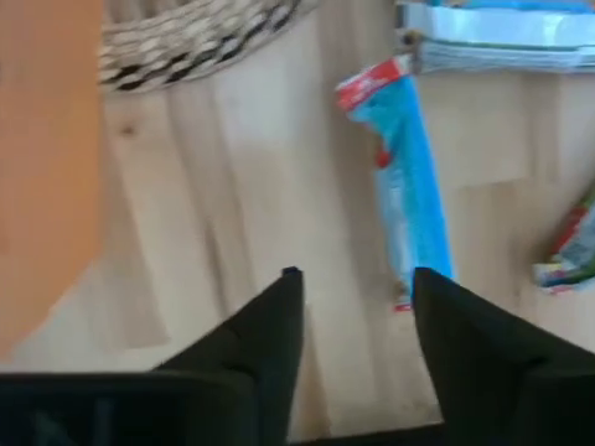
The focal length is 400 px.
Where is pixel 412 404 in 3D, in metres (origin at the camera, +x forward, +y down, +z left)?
(0.244, 0.112, -0.071)

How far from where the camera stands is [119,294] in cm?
23.5

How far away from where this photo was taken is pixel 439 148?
20.5 centimetres

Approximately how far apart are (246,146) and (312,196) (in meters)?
0.043

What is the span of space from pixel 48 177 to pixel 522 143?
9.72 inches

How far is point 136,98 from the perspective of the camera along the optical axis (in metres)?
0.207

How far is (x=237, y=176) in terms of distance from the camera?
21.5 cm

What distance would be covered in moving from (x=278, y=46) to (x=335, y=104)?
1.54 inches

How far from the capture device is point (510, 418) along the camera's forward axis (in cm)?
6.1

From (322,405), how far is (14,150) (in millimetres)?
221

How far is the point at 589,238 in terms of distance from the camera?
194 millimetres

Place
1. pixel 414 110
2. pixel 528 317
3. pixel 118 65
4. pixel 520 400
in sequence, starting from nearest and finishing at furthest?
pixel 520 400 → pixel 414 110 → pixel 118 65 → pixel 528 317

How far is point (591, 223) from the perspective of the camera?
19.5 cm

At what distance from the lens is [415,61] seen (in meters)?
0.190

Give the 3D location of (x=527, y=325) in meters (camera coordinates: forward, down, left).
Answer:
(0.071, 0.019, -0.042)

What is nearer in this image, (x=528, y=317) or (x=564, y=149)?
(x=564, y=149)

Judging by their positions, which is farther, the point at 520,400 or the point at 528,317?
the point at 528,317

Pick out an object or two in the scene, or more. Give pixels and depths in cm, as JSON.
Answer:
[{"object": "light blue bar", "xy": [399, 186], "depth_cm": 19.0}]
